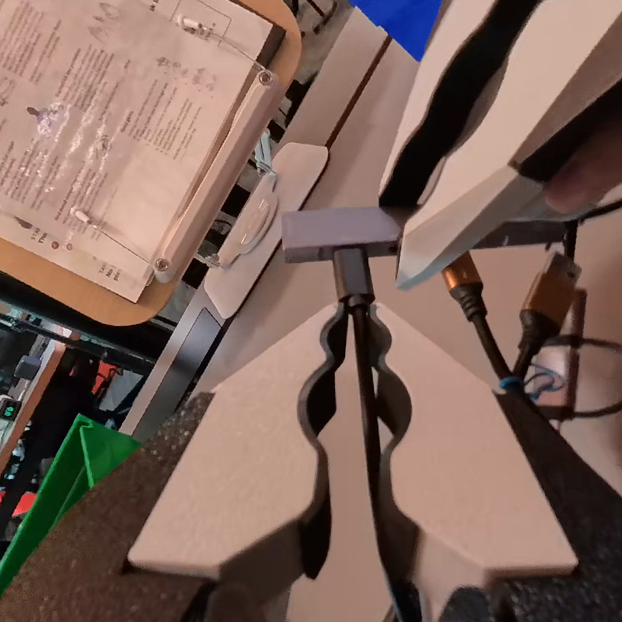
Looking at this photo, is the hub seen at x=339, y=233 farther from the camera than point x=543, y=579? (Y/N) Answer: Y
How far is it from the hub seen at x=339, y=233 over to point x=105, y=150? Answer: ~0.358m
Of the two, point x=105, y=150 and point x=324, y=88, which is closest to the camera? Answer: point x=105, y=150
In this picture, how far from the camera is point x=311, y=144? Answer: ~0.566m
